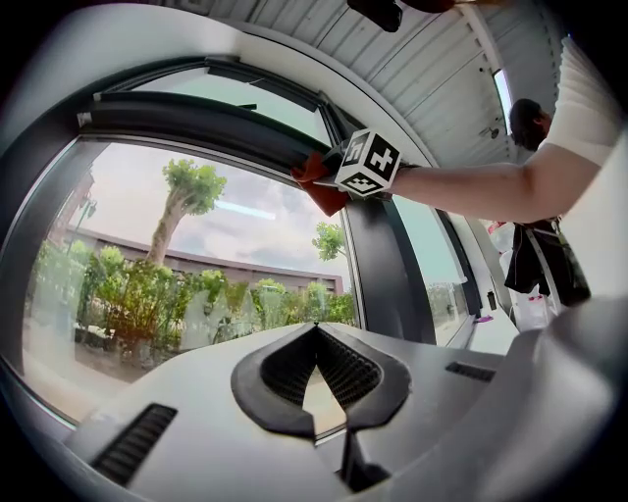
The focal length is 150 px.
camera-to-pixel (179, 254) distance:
8.0 inches
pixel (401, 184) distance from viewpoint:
9.0 inches
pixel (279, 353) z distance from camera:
2.5 inches
